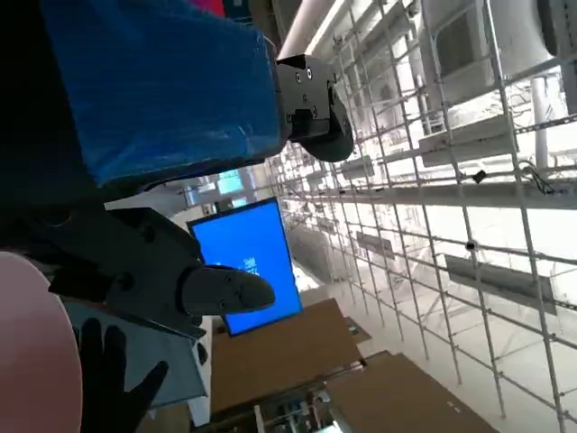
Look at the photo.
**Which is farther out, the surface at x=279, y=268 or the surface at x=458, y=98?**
surface at x=458, y=98

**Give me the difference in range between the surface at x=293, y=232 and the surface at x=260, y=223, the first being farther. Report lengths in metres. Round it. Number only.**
4.7

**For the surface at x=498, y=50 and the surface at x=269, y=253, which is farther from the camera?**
surface at x=498, y=50

